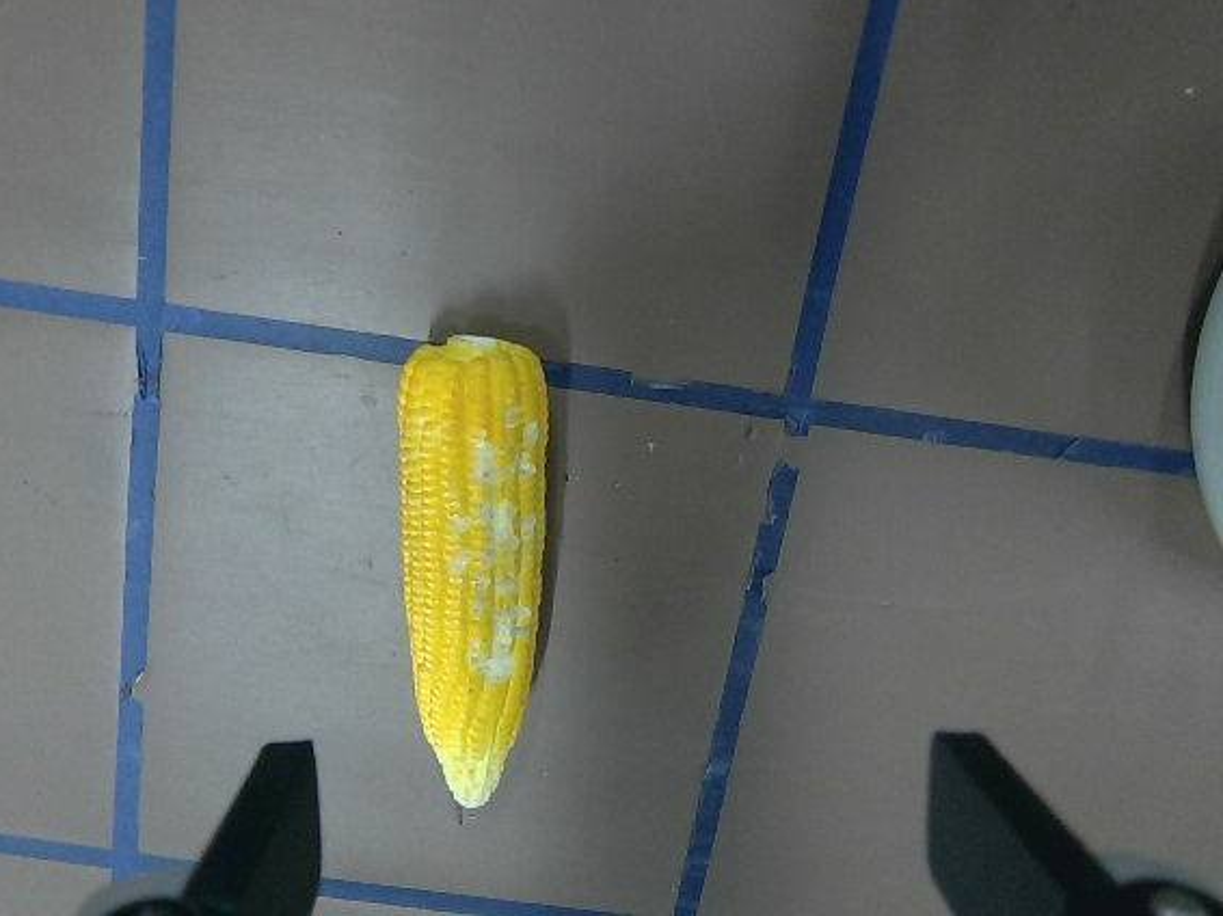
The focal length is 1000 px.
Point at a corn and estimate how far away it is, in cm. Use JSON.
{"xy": [472, 398], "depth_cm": 32.1}
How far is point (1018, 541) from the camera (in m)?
0.384
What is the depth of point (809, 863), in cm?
42.4
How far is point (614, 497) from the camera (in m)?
0.381
